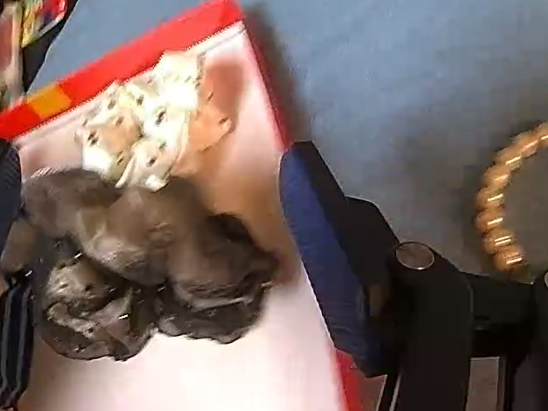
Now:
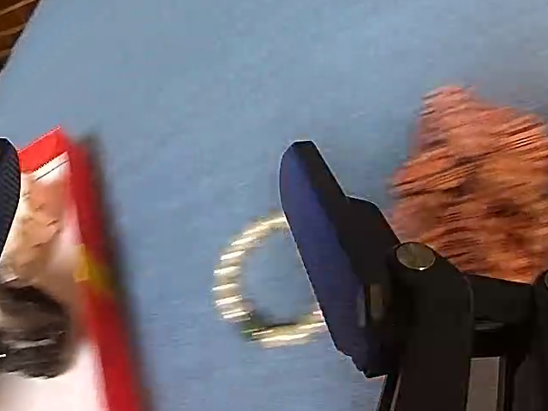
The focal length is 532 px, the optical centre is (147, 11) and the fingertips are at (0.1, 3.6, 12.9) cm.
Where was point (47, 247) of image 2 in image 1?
[216, 154]
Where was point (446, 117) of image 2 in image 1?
out of view
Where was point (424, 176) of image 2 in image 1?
out of view
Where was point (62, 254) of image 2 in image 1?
[239, 165]
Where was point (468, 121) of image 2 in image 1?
out of view
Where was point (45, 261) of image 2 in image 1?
[213, 174]
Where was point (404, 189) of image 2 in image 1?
out of view
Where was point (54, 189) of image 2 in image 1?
[223, 72]
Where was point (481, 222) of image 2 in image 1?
out of view
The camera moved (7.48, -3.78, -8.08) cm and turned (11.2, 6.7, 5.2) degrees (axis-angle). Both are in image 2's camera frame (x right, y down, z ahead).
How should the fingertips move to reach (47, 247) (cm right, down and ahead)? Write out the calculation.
Same point in image 1: (216, 154)
Lens distortion: too large to triangulate
Estimated depth ≈ 31.5 cm
Right of the camera ≈ -6.4 cm
Down from the camera ≈ 15.2 cm
Offset = (right, down, depth) - fingertips = (-6.4, 15.2, 31.5) - (0.1, 3.6, 12.9) = (-6.5, 11.6, 18.6) cm
Would closing now pinch that exact spot? no
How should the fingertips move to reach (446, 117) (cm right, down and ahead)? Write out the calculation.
Same point in image 1: out of view, so can't triangulate
Estimated depth ≈ 18.5 cm
Right of the camera ≈ 11.9 cm
Down from the camera ≈ 4.3 cm
Offset = (right, down, depth) - fingertips = (11.9, 4.3, 18.5) - (0.1, 3.6, 12.9) = (11.8, 0.7, 5.6) cm
Would closing now pinch that exact spot? no
